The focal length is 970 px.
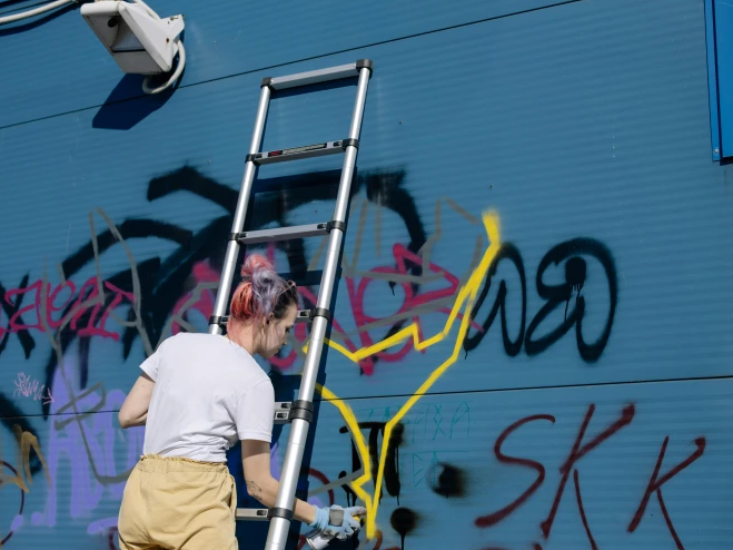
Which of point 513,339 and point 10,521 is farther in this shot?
point 10,521

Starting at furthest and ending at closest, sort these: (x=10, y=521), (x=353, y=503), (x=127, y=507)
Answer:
(x=10, y=521)
(x=353, y=503)
(x=127, y=507)

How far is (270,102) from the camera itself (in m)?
3.85

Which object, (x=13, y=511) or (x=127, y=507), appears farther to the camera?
(x=13, y=511)

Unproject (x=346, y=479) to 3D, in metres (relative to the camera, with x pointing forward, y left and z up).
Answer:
(3.35, 0.07, -0.71)

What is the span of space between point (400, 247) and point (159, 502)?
4.19 ft

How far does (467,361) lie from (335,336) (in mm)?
504

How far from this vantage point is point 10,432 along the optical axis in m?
4.00

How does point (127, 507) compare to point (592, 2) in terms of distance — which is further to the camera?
point (592, 2)

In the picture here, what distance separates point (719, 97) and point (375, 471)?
5.46ft

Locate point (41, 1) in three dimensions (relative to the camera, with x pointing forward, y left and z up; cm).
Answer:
(444, 150, 126)

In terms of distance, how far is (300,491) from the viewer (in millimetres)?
3405

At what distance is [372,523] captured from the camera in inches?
129

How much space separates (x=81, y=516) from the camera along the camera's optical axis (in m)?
3.75

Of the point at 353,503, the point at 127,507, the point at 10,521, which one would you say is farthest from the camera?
the point at 10,521

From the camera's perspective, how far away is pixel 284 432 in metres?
3.48

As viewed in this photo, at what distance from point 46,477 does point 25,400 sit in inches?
13.8

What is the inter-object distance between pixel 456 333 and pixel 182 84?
5.37ft

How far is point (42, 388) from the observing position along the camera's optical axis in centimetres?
398

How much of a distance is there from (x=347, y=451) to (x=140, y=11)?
1.97 metres

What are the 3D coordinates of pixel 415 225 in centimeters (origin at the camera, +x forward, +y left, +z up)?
(346, -17, 18)

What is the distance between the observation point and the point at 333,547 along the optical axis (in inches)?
131

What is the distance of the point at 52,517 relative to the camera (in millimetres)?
3815
